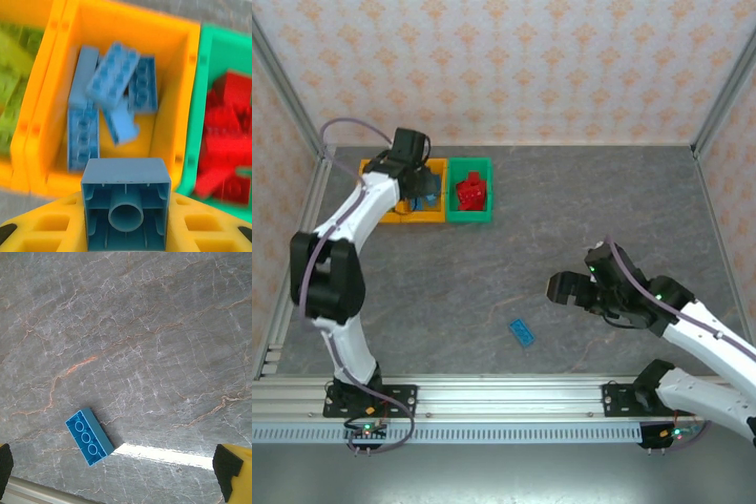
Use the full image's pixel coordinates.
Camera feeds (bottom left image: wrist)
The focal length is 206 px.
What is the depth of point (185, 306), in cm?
21.6
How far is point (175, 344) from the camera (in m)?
0.22
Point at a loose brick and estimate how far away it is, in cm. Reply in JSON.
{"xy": [90, 436], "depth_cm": 24.8}
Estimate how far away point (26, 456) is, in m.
0.33
